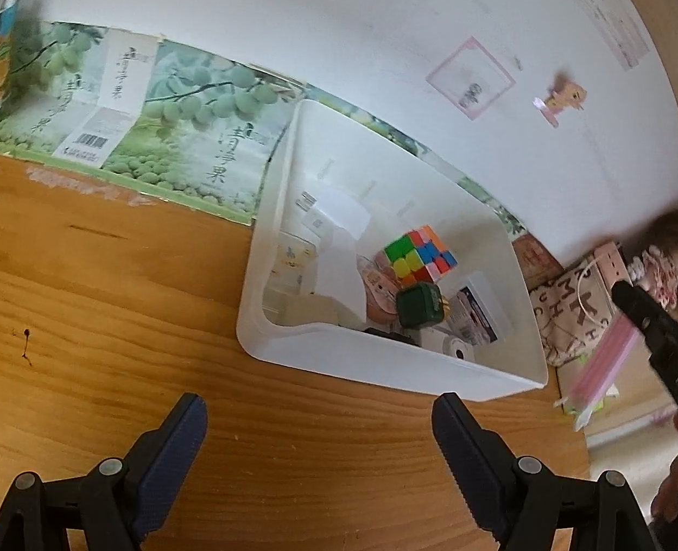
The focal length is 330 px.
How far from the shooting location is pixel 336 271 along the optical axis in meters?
0.255

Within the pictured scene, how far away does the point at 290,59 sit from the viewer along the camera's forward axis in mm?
263

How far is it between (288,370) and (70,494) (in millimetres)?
195

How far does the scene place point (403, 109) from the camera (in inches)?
12.23

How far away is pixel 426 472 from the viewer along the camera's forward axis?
25.8 cm

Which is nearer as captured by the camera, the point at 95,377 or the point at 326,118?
the point at 95,377

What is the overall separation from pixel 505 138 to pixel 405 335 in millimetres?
254

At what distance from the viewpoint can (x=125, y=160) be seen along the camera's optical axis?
25.2cm

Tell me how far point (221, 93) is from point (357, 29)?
0.146 metres

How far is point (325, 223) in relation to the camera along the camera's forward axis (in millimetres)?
313

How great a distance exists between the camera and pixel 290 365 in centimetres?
23.3

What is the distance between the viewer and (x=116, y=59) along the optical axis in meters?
0.226

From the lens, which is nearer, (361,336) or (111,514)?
(111,514)

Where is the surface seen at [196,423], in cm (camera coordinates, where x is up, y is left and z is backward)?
(-4.7, 4.6, -9.3)

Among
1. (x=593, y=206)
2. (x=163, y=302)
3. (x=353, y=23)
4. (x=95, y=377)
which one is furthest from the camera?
(x=593, y=206)

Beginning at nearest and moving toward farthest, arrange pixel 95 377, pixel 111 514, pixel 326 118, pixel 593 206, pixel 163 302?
pixel 111 514 → pixel 95 377 → pixel 163 302 → pixel 326 118 → pixel 593 206

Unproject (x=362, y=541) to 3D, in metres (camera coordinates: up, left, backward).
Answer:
(-0.200, -0.022, -0.194)

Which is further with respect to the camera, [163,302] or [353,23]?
[353,23]

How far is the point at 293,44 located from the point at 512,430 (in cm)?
50.1

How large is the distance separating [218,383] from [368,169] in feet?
0.912

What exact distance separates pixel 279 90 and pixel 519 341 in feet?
1.211

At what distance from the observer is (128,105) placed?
272 mm

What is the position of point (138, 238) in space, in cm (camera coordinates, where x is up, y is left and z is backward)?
(3.3, 15.5, -22.6)
